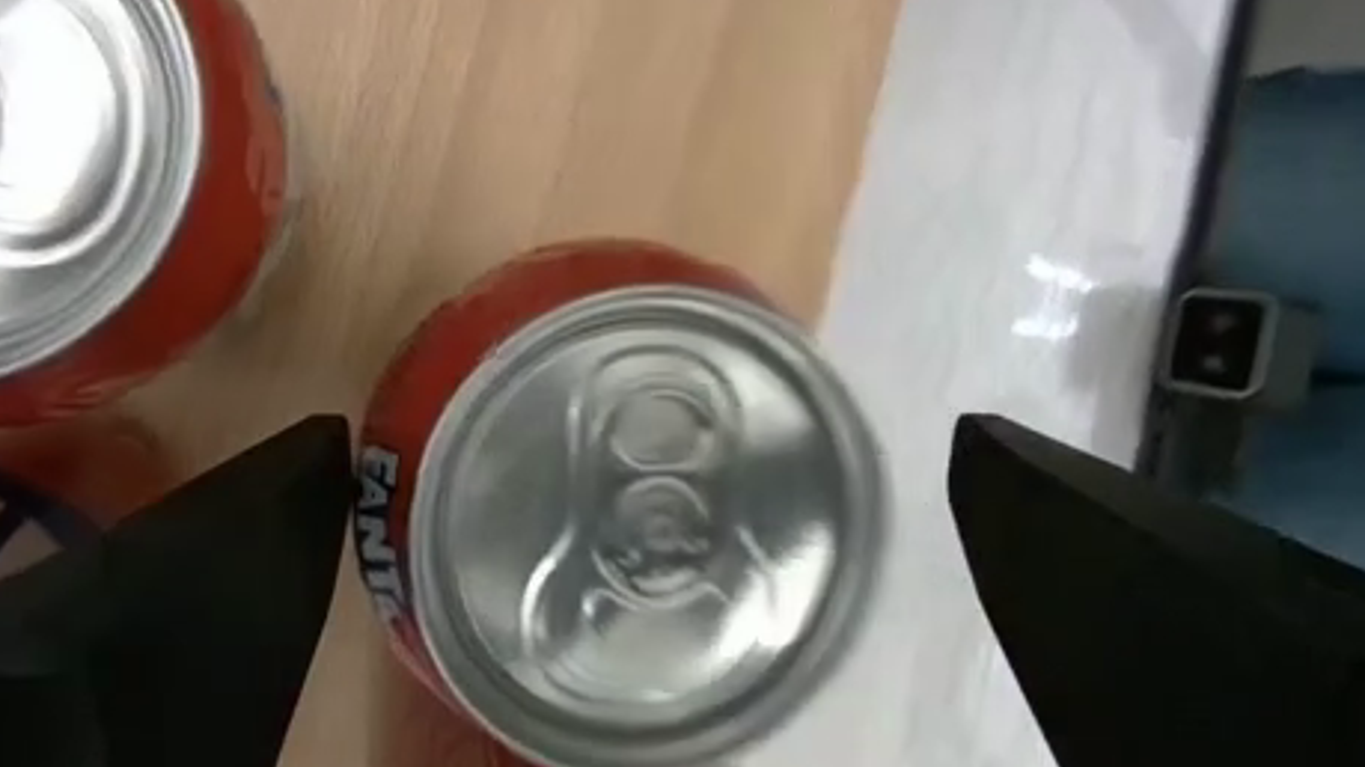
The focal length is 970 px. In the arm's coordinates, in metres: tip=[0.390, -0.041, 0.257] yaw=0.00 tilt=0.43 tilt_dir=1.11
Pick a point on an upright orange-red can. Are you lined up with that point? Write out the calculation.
Upright orange-red can: pixel (631, 497)
Going straight down, the gripper lands at: (642, 455)
Gap right in the picture ~ -0.002 m
Gap up in the picture ~ -0.004 m
Picture right, in the arm's axes = (cos(yaw), sin(yaw)) = (cos(0.00), sin(0.00)) = (1.000, 0.000)
Picture up, in the arm's axes = (-sin(yaw), cos(yaw)) = (0.000, 1.000)
Move = gap right * picture right + gap up * picture up = -0.002 * (1.000, 0.000) + (-0.004) * (0.000, 1.000) = (-0.002, -0.004) m
New position = tip + move = (0.390, -0.041) + (-0.002, -0.004) = (0.388, -0.045) m
Distance to move = sqrt((-0.002)**2 + (-0.004)**2) = 0.004 m
Lined up (within 0.02 m)? 0.004 < 0.02, so yes
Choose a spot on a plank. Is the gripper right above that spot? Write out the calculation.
Plank: pixel (575, 69)
Going straight down, the gripper lands at: (642, 455)
Gap right in the picture ~ 0.018 m (measured parallel to the ground, though from here the point appears left of the landing spot)
Gap up in the picture ~ 0.075 m
Picture right, in the arm's axes = (cos(yaw), sin(yaw)) = (cos(0.00), sin(0.00)) = (1.000, 0.000)
Picture up, in the arm's axes = (-sin(yaw), cos(yaw)) = (0.000, 1.000)
Move = gap right * picture right + gap up * picture up = 0.018 * (1.000, 0.000) + 0.075 * (0.000, 1.000) = (0.018, 0.075) m
New position = tip + move = (0.390, -0.041) + (0.018, 0.075) = (0.408, 0.034) m
Distance to move = sqrt(0.018**2 + 0.075**2) = 0.077 m
Lined up (within 0.02 m)? 0.077 >= 0.02, so no
